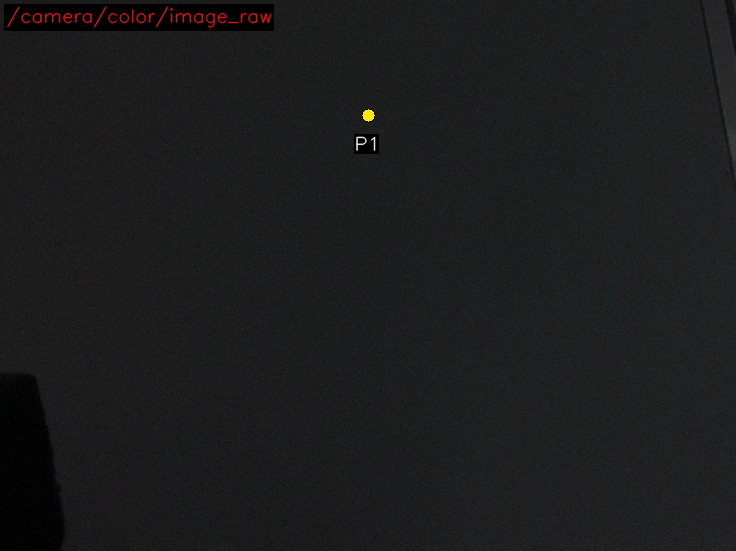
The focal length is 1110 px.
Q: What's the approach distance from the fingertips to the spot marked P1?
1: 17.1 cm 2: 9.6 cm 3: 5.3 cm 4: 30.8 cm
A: 4
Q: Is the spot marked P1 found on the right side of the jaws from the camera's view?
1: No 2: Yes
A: 1
